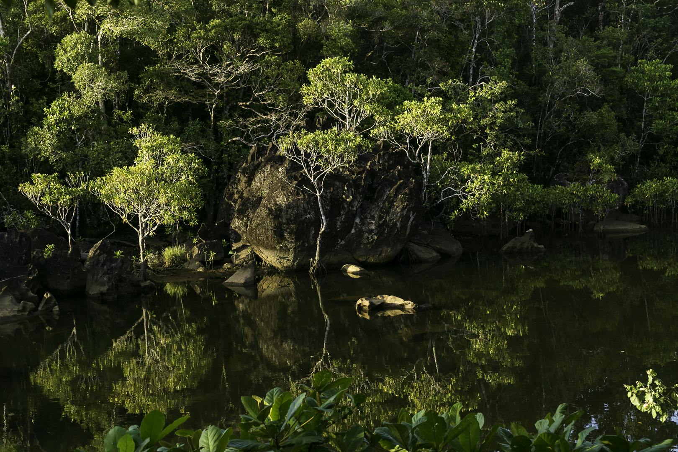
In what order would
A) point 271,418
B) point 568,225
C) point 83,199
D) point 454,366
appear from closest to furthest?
point 271,418 < point 454,366 < point 83,199 < point 568,225

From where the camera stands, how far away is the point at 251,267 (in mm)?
21406

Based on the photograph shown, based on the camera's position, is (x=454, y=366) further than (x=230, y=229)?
No

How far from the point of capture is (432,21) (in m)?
32.0

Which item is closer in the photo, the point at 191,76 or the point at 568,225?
the point at 191,76

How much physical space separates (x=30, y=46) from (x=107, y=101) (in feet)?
13.7

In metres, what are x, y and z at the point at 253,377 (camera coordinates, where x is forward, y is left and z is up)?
(11.10, 1.74, -3.07)

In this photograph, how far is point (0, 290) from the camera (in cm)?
1659

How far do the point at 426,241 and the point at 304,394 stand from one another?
24.9 metres

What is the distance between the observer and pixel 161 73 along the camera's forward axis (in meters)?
26.0

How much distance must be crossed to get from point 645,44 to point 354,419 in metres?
44.0

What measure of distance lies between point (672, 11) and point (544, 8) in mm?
11774

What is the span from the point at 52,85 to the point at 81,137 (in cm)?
333

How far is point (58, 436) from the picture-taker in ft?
28.7

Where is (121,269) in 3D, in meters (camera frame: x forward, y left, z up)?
(19.33, 7.69, -1.53)

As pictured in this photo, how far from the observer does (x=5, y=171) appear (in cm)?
2317

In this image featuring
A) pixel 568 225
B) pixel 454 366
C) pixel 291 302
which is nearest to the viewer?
pixel 454 366

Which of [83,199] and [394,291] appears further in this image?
[83,199]

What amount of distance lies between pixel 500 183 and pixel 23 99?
2258 centimetres

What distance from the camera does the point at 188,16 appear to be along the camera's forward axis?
26531mm

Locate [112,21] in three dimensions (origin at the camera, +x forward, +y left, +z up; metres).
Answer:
(23.44, 9.70, 8.79)

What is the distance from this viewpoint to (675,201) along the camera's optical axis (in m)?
35.2

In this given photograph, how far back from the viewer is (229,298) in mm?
18656
